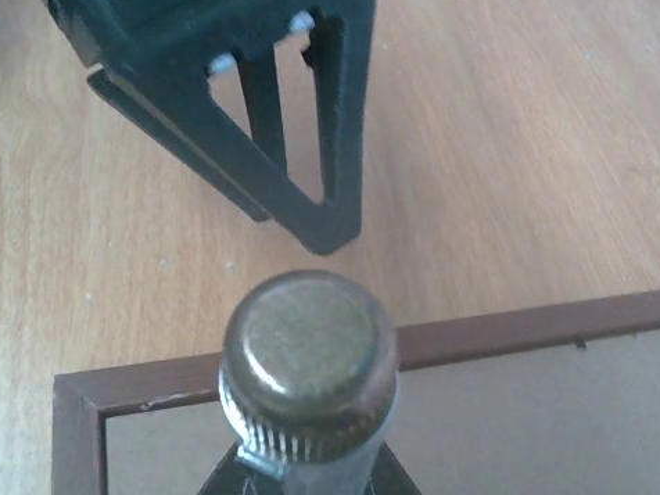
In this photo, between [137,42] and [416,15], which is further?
[416,15]

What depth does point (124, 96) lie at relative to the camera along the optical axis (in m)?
0.18

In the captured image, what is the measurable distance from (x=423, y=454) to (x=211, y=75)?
158 mm

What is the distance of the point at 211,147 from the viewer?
131 mm

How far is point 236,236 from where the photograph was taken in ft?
0.84

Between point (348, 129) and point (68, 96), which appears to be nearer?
point (348, 129)

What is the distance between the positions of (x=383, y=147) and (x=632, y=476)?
0.640ft

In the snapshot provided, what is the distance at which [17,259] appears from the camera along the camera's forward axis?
0.743ft

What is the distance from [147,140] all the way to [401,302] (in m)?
0.15

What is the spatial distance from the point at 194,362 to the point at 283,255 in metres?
0.07

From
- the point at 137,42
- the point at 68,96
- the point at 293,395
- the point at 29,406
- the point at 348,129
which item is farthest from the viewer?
the point at 68,96

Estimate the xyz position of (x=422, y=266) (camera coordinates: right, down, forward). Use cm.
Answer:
(4.4, 0.9, 26.5)

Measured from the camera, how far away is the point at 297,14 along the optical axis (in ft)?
0.41

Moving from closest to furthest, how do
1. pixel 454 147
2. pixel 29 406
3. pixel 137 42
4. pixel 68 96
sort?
1. pixel 137 42
2. pixel 29 406
3. pixel 68 96
4. pixel 454 147

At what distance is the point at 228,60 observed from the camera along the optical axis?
0.12 meters

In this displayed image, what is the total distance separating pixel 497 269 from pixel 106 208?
0.19m

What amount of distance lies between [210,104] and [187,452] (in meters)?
0.13

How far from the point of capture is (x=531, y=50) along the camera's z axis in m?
0.39

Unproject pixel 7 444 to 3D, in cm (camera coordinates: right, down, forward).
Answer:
(-11.5, 7.0, 18.5)

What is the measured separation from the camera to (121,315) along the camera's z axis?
221mm

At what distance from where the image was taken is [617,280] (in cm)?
28.3

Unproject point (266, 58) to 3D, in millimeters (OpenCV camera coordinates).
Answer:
(-23, -67, 195)

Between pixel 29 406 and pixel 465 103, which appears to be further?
pixel 465 103
